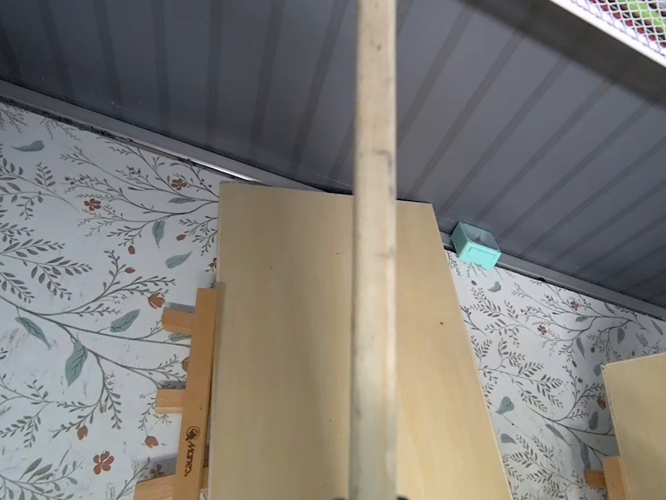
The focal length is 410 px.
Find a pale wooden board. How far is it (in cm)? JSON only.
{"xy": [284, 248], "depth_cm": 47.5}
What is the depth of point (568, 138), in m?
0.483
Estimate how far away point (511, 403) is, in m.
0.534
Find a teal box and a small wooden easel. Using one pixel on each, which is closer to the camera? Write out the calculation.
Teal box: pixel (474, 243), depth: about 58.5 cm
Small wooden easel: pixel (186, 402), depth: about 36.2 cm
Depths: 36.2 < 58.5
Closer to the camera: small wooden easel
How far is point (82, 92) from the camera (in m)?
0.493
